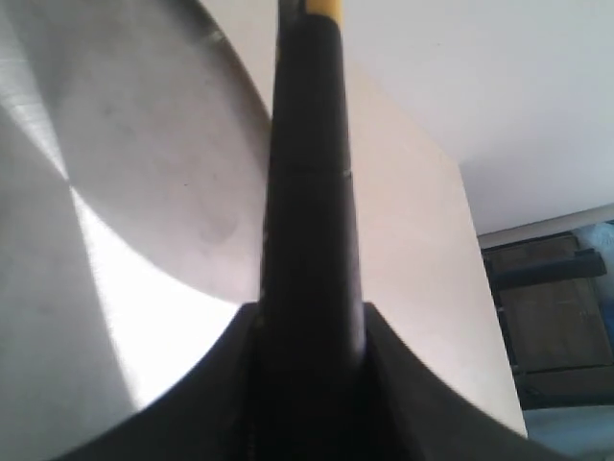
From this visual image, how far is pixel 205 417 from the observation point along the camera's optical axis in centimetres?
6.8

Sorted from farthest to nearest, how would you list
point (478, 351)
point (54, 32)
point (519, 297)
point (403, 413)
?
point (519, 297), point (478, 351), point (54, 32), point (403, 413)

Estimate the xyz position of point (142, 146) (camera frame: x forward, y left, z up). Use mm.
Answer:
(202, 69, 27)

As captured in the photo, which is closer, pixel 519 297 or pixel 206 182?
pixel 206 182

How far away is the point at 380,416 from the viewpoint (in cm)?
8.1

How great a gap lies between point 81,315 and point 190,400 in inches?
4.04

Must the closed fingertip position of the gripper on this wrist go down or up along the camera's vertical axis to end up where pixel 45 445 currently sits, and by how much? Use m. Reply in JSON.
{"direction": "down", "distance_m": 0.036}

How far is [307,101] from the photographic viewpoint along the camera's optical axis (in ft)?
0.382

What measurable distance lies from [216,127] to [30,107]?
95 millimetres

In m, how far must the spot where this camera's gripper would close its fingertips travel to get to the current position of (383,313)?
0.262

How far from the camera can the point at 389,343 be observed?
0.305 ft

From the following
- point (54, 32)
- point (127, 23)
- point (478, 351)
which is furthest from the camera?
point (478, 351)

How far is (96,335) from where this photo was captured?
161mm

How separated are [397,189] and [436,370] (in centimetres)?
17.6

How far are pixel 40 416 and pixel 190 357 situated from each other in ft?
0.198

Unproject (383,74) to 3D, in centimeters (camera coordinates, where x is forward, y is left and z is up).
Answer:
(51.8, -8.5, 14.8)

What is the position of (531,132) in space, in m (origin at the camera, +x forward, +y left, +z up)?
(0.707, -0.336, 0.115)

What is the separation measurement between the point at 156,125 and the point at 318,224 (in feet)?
0.454

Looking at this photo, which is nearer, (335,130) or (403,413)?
(403,413)

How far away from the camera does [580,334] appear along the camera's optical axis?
8.569 ft

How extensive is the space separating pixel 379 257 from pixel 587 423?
1876 millimetres

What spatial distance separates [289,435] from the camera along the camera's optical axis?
81 millimetres

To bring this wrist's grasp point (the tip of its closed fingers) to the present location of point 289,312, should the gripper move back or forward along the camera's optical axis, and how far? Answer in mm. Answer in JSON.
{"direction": "back", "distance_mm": 29}

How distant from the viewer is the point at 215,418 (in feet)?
0.223

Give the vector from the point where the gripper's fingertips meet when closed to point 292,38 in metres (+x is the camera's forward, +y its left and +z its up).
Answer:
(0.009, 0.005, 0.078)

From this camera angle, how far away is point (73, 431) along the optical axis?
0.145 meters
